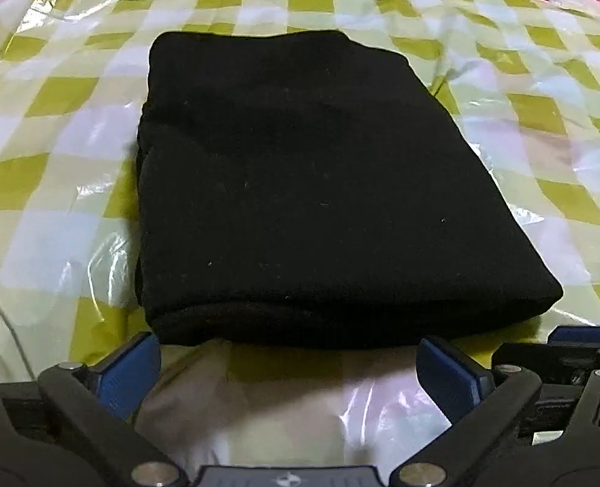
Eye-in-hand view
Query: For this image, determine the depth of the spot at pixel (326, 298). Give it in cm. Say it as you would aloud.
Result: seventeen centimetres
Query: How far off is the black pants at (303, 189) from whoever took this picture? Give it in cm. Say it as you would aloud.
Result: twenty-one centimetres
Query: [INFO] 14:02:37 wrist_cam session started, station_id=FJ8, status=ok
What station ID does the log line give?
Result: The station ID is FJ8.
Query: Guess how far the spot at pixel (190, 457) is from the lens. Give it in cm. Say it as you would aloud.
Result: eighteen centimetres
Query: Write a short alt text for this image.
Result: Folded dark cloth on a checked plastic covering in front of a robotic gripper.
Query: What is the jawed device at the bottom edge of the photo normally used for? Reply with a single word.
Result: Gripping
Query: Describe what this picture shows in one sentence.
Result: A folded piece of black fabric lies on a shiny checkered plastic sheet, with the jaws of a gripper visible along the bottom edge.
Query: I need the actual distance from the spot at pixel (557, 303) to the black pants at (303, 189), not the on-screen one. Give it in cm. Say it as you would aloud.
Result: sixteen centimetres
